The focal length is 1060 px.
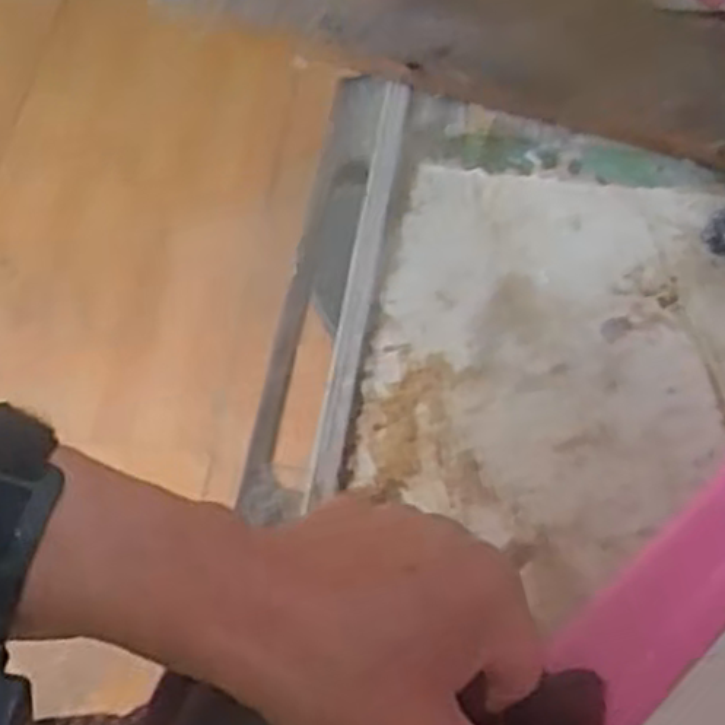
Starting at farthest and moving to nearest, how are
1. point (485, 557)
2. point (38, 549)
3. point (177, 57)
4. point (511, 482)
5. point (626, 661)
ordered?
1. point (177, 57)
2. point (511, 482)
3. point (626, 661)
4. point (485, 557)
5. point (38, 549)

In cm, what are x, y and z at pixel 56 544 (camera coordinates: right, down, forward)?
(-7.8, 4.6, 27.6)

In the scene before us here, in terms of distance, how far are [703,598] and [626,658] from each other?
3.6 cm

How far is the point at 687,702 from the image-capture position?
35.5cm

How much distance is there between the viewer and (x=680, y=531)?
0.380m

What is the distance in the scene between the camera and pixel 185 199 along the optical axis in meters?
1.665

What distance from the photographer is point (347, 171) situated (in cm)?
55.6

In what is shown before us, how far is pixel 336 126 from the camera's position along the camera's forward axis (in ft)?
1.857

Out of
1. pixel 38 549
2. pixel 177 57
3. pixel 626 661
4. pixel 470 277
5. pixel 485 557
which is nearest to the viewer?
pixel 38 549

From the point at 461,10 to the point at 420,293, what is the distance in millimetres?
176

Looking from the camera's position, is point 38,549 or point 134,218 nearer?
point 38,549

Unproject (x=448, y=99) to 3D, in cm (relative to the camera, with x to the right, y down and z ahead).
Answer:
(4.6, -13.9, 55.4)

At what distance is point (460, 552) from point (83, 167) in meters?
1.455

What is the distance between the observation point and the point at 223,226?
1678mm

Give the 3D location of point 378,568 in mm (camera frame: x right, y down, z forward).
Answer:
(5, 59, 312)

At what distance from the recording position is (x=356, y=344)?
0.484 m

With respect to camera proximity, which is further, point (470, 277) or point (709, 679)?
point (470, 277)

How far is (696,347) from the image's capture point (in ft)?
1.582

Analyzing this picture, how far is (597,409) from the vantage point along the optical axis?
0.468 m

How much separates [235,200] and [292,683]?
4.667 ft

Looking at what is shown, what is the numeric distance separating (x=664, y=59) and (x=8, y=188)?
4.380 ft

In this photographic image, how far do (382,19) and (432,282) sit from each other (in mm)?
160

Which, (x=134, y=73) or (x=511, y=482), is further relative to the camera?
(x=134, y=73)
